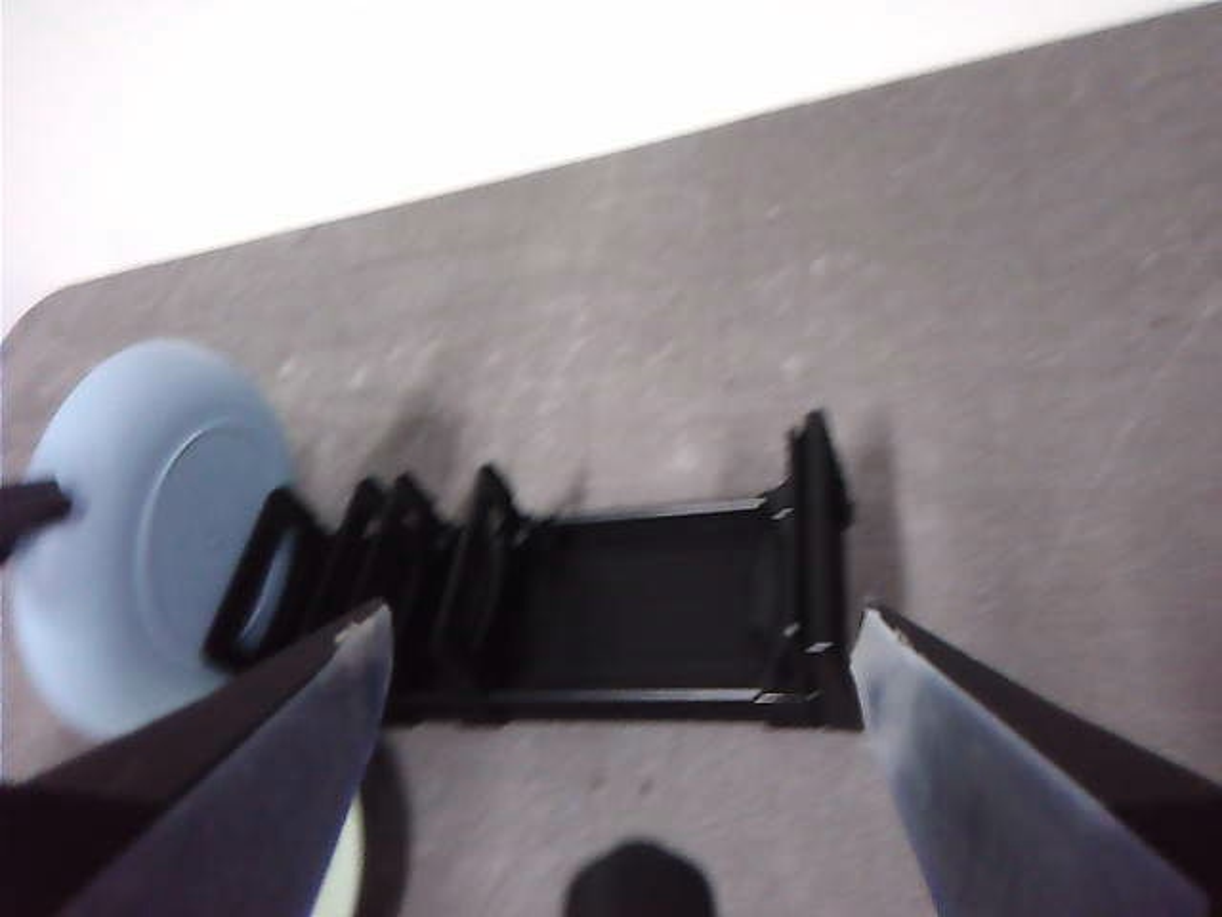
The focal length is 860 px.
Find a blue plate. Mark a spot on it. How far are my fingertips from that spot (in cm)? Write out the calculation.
Where the fingertips would meet: pixel (625, 621), depth ≈ 13.4 cm
Blue plate: pixel (167, 449), depth ≈ 38.7 cm
Ahead = object depth - fingertip depth = 38.7 - 13.4 = 25.3 cm
Right of the fingertips ≈ -20.5 cm
Down from the fingertips ≈ -2.9 cm
Distance = √(ahead² + right² + down²) = √(25.3² + (-20.5)² + (-2.9)²) = 32.7 cm
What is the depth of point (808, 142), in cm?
63.4
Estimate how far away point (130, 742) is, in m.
0.085
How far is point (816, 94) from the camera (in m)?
0.669
